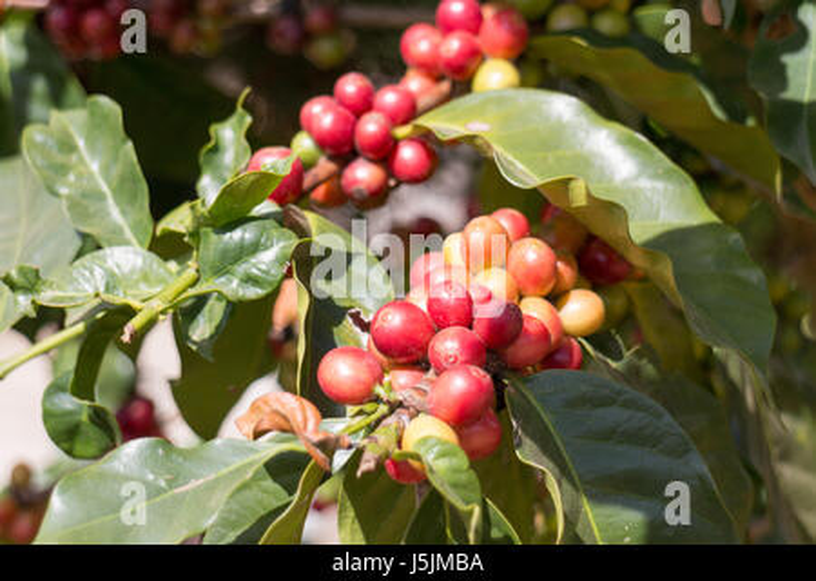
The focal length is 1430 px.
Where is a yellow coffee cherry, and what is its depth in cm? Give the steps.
Pixel: (581, 313)
Opposite edges: (564, 293), (595, 331)
Apparent span = sqrt((595 - 564)**2 + (331 - 293)**2) = 49 px
True span ~ 1.2 cm
Depth = focal length * true span / apparent span = 1430 * 1.2 / 49 = 35.0 cm
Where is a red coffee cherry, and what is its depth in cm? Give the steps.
Pixel: (349, 374)
Opposite edges: (318, 373), (381, 376)
Apparent span = sqrt((381 - 318)**2 + (376 - 373)**2) = 63 px
True span ~ 1.4 cm
Depth = focal length * true span / apparent span = 1430 * 1.4 / 63 = 31.8 cm
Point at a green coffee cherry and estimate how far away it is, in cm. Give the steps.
Pixel: (495, 75)
Opposite edges: (474, 78), (517, 71)
Apparent span = sqrt((517 - 474)**2 + (78 - 71)**2) = 44 px
True span ~ 1.3 cm
Depth = focal length * true span / apparent span = 1430 * 1.3 / 44 = 42.2 cm
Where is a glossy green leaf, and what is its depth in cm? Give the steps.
Pixel: (622, 206)
Opposite edges: (481, 93), (771, 322)
Apparent span = sqrt((771 - 481)**2 + (322 - 93)**2) = 370 px
True span ~ 9.6 cm
Depth = focal length * true span / apparent span = 1430 * 9.6 / 370 = 37.1 cm
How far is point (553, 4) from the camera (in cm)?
43.5
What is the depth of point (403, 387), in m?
0.325
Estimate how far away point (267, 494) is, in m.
0.328
